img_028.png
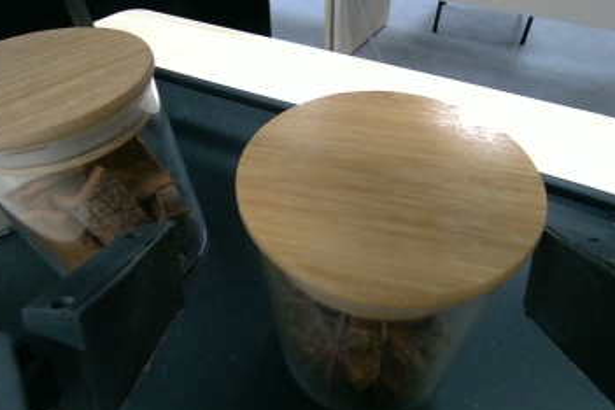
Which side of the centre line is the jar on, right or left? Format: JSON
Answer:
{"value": "left"}
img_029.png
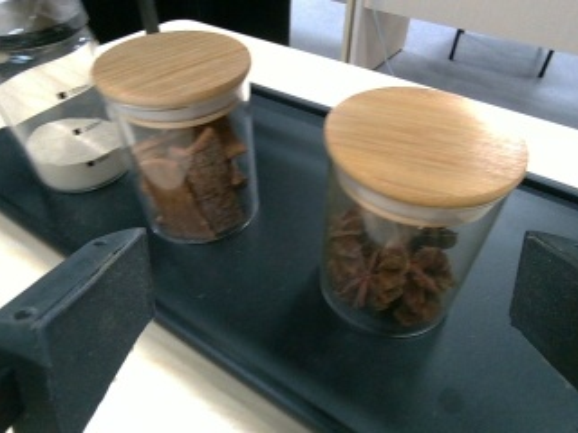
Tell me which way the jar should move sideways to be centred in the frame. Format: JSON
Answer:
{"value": "left"}
